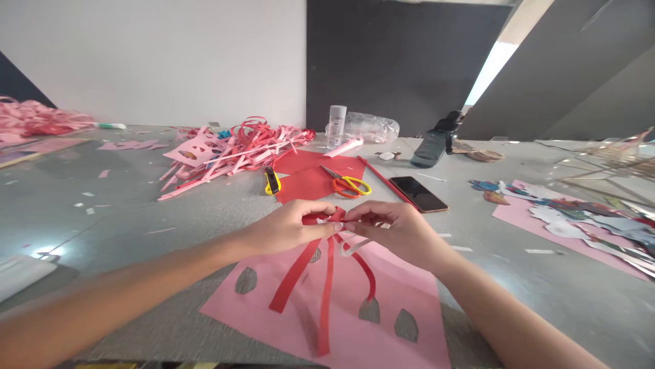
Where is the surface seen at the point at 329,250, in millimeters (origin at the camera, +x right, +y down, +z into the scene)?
(5, 114, 213)

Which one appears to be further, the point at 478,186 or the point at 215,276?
the point at 478,186

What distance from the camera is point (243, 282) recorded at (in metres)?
0.24

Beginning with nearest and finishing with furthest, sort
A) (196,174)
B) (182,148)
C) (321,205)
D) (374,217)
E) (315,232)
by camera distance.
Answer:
1. (315,232)
2. (321,205)
3. (374,217)
4. (196,174)
5. (182,148)

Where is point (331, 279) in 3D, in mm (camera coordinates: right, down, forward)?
(7, 156, 202)

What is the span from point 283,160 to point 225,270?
41.8 centimetres

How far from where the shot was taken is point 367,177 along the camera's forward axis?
501mm

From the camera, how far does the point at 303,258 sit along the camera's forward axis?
0.19 m

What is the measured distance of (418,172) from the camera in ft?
1.79

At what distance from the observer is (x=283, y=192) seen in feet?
1.36

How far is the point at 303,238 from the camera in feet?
0.61

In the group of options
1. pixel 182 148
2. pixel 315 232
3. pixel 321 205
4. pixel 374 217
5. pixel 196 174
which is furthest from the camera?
pixel 182 148

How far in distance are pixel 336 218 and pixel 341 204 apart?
16.4 cm

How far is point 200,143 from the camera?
0.55 meters

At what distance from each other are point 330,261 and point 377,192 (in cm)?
28.4

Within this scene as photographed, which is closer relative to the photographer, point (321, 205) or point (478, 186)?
point (321, 205)

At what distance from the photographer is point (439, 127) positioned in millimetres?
479

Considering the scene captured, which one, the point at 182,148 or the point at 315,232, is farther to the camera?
the point at 182,148

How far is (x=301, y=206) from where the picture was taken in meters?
0.22

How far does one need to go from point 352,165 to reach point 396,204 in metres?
0.37

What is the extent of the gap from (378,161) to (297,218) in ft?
1.61

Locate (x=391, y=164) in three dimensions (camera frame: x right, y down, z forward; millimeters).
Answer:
(241, -101, 595)

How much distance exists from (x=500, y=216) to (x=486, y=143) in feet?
2.45
